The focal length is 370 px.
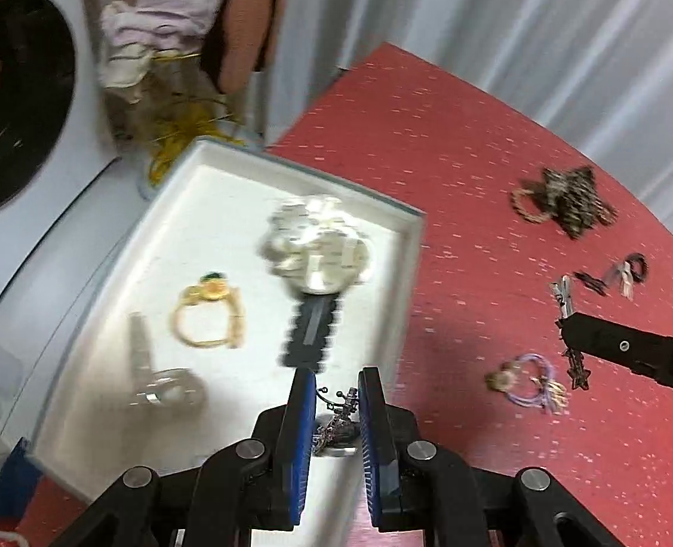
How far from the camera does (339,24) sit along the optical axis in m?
0.70

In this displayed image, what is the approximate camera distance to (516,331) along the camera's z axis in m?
0.31

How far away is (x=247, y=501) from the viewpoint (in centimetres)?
6.6

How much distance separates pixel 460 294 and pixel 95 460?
0.32 metres

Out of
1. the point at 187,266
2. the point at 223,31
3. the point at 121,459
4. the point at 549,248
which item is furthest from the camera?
the point at 223,31

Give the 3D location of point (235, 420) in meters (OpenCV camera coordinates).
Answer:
(-0.067, 0.097, 0.225)

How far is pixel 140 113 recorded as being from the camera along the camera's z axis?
918mm

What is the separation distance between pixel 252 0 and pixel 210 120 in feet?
1.93

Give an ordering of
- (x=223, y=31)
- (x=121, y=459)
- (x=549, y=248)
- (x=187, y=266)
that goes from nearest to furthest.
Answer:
(x=121, y=459) < (x=187, y=266) < (x=549, y=248) < (x=223, y=31)

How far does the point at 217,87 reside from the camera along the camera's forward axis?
0.62 m

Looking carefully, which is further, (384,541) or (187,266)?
(187,266)

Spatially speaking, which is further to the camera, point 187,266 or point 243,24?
point 243,24

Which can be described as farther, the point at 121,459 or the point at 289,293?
the point at 289,293

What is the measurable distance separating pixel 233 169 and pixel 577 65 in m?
0.67

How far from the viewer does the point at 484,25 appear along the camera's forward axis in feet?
1.91

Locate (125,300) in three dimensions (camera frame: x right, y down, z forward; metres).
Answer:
(-0.159, 0.019, 0.246)

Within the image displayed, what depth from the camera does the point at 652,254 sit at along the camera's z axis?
436 millimetres

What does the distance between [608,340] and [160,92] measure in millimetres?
1171

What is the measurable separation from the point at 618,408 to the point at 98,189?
4.082 feet

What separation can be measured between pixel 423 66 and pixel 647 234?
46.8 centimetres

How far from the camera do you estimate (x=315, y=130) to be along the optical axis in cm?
37.3

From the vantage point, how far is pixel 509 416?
26.8 cm

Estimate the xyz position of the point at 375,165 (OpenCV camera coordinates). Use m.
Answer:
(0.040, -0.111, 0.368)
